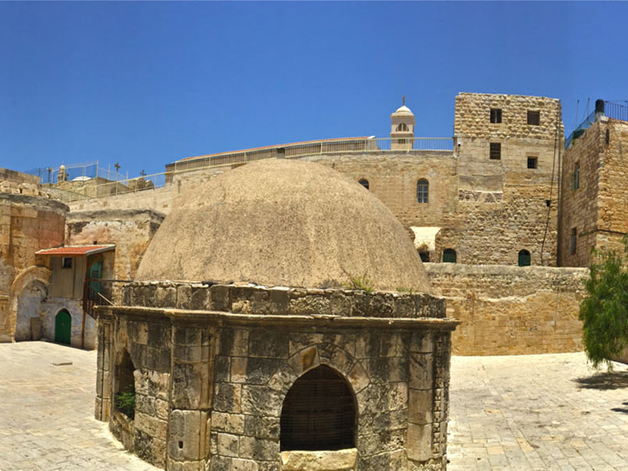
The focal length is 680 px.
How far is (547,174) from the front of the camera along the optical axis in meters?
28.0

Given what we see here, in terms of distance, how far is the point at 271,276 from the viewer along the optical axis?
838cm

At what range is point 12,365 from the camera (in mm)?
16165

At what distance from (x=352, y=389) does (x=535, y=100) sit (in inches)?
903

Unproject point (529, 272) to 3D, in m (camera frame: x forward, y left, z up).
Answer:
(21.00, -6.37, -1.11)

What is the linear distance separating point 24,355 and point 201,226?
1128cm

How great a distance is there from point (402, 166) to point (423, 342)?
63.6 feet

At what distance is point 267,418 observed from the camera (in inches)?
307

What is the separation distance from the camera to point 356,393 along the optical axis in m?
8.08

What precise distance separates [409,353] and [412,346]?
3.8 inches

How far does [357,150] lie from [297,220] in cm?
1946

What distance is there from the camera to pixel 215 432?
25.9 feet

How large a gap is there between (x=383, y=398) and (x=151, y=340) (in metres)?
2.94

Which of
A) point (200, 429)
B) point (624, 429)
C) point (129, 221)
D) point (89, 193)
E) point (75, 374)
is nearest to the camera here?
point (200, 429)

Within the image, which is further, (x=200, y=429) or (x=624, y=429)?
(x=624, y=429)

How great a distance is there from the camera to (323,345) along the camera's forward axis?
798cm

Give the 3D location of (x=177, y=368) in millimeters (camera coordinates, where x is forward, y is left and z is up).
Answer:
(7906, 1613, -1566)

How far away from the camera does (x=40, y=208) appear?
826 inches

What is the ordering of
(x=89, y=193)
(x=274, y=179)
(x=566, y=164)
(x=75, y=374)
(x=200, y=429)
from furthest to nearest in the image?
1. (x=89, y=193)
2. (x=566, y=164)
3. (x=75, y=374)
4. (x=274, y=179)
5. (x=200, y=429)

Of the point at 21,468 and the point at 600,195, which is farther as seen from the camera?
the point at 600,195

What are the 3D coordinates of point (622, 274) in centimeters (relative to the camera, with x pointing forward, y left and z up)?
(1620, -694, -88)

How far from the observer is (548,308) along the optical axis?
68.6ft

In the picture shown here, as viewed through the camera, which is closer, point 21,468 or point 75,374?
point 21,468
